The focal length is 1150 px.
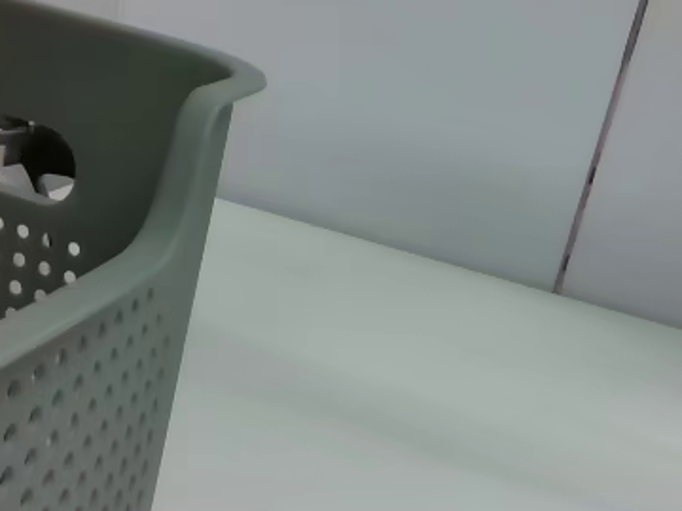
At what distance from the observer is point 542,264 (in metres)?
0.865

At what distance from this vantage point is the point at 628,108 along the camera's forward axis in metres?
0.826

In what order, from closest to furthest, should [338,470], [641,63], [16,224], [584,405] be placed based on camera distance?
[16,224] → [338,470] → [584,405] → [641,63]

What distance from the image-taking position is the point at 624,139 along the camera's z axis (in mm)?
832

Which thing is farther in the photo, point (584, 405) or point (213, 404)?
point (584, 405)

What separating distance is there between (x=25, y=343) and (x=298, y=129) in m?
0.691

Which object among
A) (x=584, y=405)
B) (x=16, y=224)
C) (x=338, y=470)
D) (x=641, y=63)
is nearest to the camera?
(x=16, y=224)

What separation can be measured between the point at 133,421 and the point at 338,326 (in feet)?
1.279

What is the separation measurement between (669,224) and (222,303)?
1.125 feet

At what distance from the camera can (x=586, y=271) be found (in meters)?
0.861

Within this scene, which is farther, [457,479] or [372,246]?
[372,246]

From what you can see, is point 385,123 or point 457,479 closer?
point 457,479

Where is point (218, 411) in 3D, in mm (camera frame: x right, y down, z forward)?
(-59, 76, 556)

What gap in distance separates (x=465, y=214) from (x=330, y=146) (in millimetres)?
116

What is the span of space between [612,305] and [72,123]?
571 millimetres

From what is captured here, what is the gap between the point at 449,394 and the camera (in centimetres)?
63.3

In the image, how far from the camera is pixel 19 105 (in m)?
0.380

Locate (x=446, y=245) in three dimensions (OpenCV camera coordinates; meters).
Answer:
(0.080, -0.008, 0.883)

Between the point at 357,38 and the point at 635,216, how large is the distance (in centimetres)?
24.2

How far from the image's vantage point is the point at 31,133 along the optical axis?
0.548m

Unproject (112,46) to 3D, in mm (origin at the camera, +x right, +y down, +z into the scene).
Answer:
(-71, -65, 365)

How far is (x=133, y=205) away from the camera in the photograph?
37.3 centimetres

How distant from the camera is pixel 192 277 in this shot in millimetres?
333
